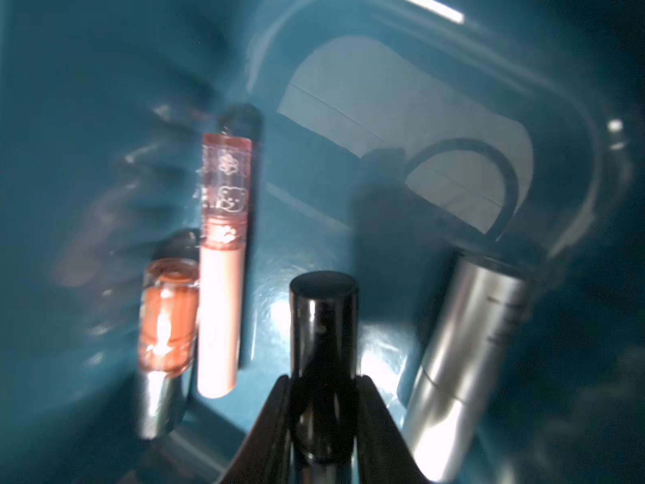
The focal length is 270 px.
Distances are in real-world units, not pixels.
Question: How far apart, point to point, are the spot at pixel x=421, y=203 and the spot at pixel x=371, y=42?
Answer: Approximately 5.3 centimetres

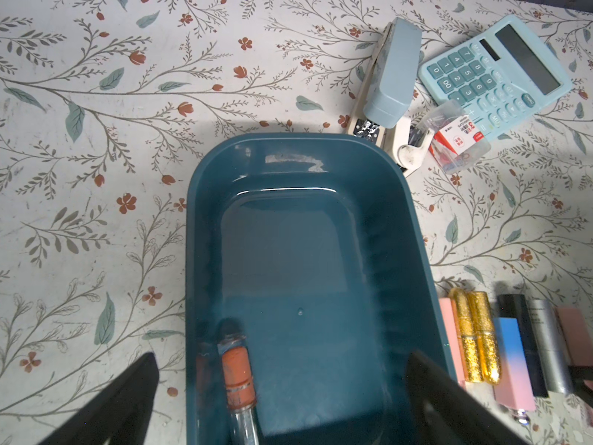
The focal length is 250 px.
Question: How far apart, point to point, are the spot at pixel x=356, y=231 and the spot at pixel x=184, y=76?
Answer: Approximately 23.3 centimetres

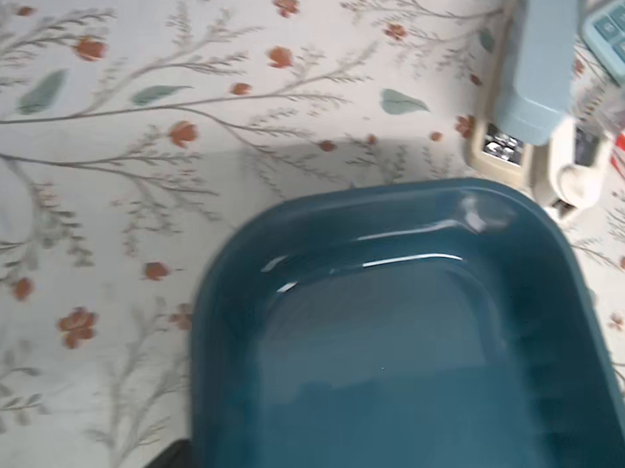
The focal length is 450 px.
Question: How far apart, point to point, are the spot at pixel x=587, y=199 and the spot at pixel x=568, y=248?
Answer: Approximately 7.3 centimetres

